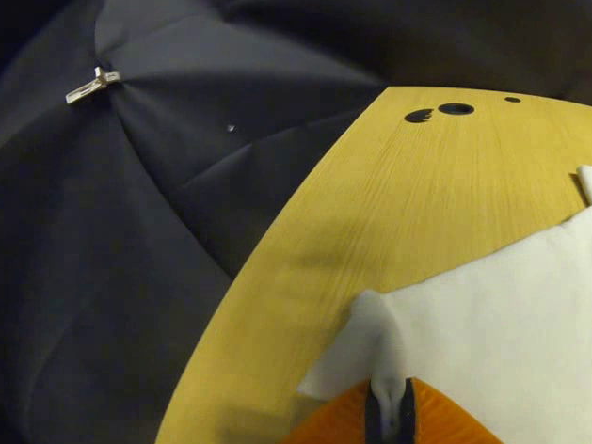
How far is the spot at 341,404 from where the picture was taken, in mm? 101 millimetres.
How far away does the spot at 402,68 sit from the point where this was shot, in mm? 475 millimetres.
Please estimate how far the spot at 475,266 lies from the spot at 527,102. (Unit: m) 0.430 metres.
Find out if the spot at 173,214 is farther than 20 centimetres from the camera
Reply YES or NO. YES.
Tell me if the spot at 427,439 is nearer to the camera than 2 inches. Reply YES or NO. NO.
